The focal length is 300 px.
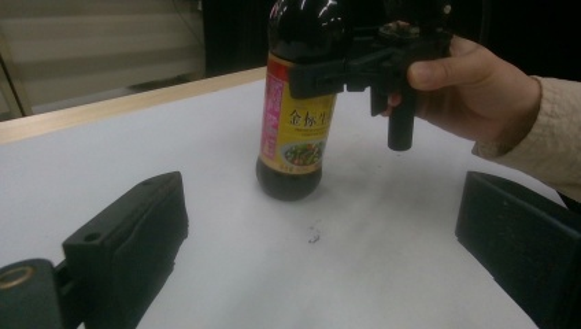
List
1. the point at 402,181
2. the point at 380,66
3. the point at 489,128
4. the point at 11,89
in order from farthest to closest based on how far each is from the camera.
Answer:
the point at 11,89 > the point at 402,181 > the point at 489,128 > the point at 380,66

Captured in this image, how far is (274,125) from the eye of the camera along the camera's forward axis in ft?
0.809

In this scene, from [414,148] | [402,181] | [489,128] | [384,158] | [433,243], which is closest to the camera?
[489,128]

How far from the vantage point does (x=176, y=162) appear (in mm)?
320

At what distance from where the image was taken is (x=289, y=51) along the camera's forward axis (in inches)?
8.29

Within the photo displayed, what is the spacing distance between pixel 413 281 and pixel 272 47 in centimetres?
21.0

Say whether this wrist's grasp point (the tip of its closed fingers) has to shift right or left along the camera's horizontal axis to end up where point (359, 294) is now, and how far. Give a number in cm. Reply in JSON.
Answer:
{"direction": "right", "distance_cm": 4.1}

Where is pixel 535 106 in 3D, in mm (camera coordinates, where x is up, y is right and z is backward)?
(45, 188, -227)

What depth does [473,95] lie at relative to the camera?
0.224 m

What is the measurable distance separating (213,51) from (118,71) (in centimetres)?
48.5

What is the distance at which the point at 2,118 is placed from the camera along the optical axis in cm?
117.9

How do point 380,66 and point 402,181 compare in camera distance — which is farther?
point 402,181

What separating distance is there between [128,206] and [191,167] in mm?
258

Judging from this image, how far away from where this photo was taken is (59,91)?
1310 mm

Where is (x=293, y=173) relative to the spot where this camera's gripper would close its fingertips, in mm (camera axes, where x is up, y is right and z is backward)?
(0, -7, -152)

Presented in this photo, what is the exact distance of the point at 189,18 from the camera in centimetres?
168.3

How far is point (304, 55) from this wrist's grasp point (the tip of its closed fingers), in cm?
12.7

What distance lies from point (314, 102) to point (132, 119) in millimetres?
270

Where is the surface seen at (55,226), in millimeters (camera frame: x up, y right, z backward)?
(-49, -184, -231)

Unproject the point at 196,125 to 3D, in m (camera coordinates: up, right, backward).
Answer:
(0.052, -0.124, -0.391)

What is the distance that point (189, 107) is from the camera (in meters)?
0.432

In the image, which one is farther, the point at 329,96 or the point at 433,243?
the point at 433,243

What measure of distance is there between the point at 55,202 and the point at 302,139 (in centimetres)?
21.7

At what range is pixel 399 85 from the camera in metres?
0.205

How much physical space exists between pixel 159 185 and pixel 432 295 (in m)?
0.224

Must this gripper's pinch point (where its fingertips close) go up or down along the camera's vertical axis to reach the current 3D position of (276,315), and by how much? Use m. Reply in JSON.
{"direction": "down", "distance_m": 0.092}

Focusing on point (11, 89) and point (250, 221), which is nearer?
point (250, 221)
